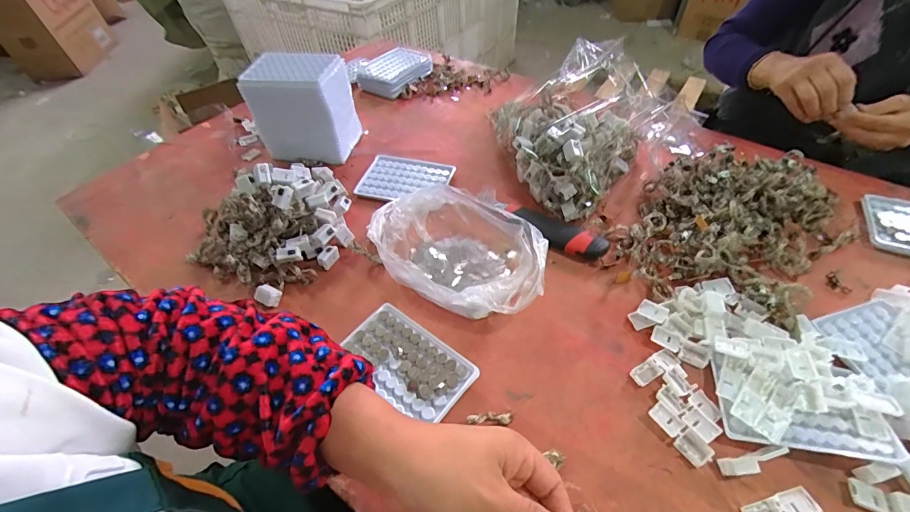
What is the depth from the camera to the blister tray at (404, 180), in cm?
58.9
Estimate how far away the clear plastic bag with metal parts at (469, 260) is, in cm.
46.7
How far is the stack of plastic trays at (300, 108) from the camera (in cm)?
61.7
